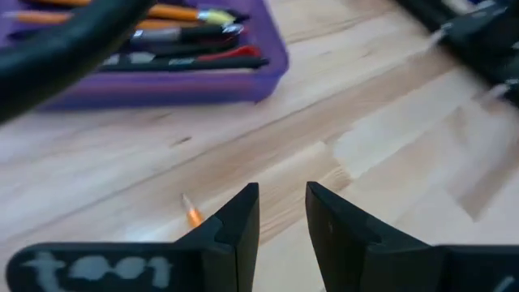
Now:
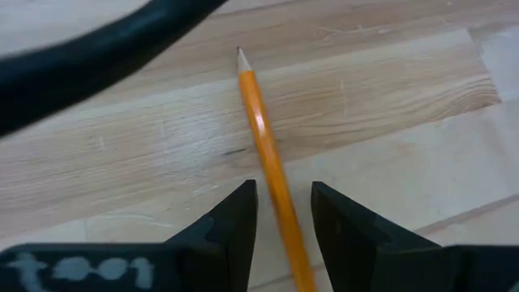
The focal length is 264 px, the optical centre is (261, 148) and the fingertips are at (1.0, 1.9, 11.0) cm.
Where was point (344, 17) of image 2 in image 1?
[244, 152]
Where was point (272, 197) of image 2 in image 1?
out of view
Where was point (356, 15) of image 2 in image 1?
[252, 149]
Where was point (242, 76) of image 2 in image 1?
[188, 213]
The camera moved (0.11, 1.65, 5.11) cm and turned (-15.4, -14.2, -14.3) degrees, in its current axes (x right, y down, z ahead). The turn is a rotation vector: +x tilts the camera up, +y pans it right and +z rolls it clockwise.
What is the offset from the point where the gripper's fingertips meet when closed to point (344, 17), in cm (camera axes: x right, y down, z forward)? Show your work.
Match in image 1: (244, 152)
Lens distortion: small
Corrected for the turn = (244, 152) rotated by (15.4, 14.2, 14.3) degrees = (319, 83)
Disparity in y = 83 - 17 = 66 px
Pixels from centre = 83 - 148 = -65 px
Depth = (focal length * move down - pixels from centre * move ahead) / disparity = (264 * 1.65 - (-65) * 5.11) / 66 = (435.6 - (-332.15)) / 66 = 767.75 / 66 = 11.6 cm
Right of the camera = (x - centre x) * depth / focal length = (344 - 261) * 11.6 / 264 = 3.6 cm
Down from the camera = (y - centre y) * depth / focal length = (17 - 148) * 11.6 / 264 = -5.8 cm
From the fingertips = (right, down, depth) - fingertips = (3.6, -5.8, 11.6) - (1.0, 1.9, 11.0) = (2.6, -7.7, 0.6) cm
Would the fingertips close on that exact spot? no
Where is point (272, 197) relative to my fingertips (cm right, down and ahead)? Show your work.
Match in image 1: out of view, so can't triangulate
Depth: about 9.2 cm
Right of the camera = (x - centre x) * depth / focal length = (272 - 261) * 9.2 / 264 = 0.4 cm
Down from the camera = (y - centre y) * depth / focal length = (197 - 148) * 9.2 / 264 = 1.7 cm
From the fingertips = (right, down, depth) - fingertips = (0.4, 1.7, 9.2) - (1.0, 1.9, 11.0) = (-0.6, -0.2, -1.8) cm
Would the fingertips close on that exact spot? yes
